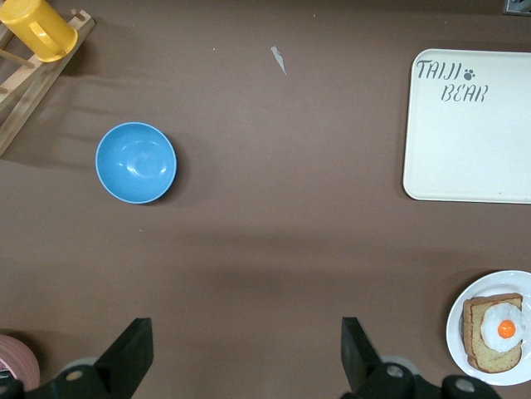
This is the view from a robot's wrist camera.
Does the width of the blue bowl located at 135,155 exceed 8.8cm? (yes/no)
Yes.
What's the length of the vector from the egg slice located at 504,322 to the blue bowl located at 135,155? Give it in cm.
72.1
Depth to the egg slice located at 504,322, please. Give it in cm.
57.2
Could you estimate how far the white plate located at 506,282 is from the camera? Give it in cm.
58.4
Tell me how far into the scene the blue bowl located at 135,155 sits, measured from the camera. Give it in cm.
56.6
